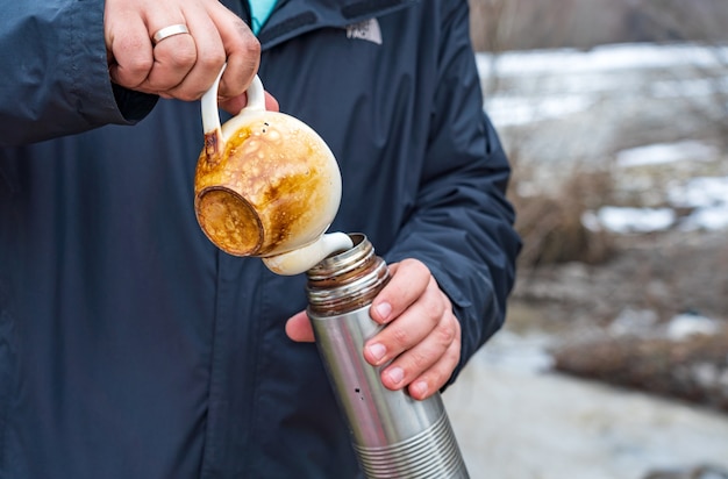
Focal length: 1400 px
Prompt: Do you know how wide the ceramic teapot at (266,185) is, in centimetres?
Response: Roughly 9.4 centimetres.

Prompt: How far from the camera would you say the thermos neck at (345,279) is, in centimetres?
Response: Its depth is about 94.9 centimetres.

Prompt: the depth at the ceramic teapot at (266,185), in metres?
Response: I'd say 0.882 metres.

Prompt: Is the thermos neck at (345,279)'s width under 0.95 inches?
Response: no

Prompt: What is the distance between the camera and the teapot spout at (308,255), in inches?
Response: 36.7 inches from the camera.

